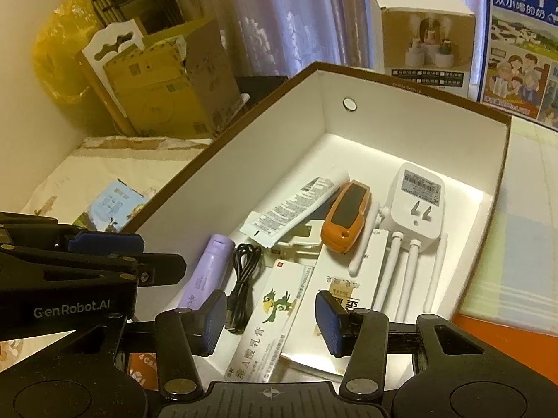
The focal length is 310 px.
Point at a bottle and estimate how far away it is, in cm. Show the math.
Pixel: (208, 275)
Edge pixels: (196, 268), (222, 282)
Span in pixels = √((222 - 196)² + (282 - 268)²) = 30 px
Physical span ≈ 3.1 cm
Depth = focal length × physical span / span in pixels = 310 × 3.1 / 30 = 32.0 cm
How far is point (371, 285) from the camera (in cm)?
25.0
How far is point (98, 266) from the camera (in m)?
0.12
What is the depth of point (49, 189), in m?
1.13
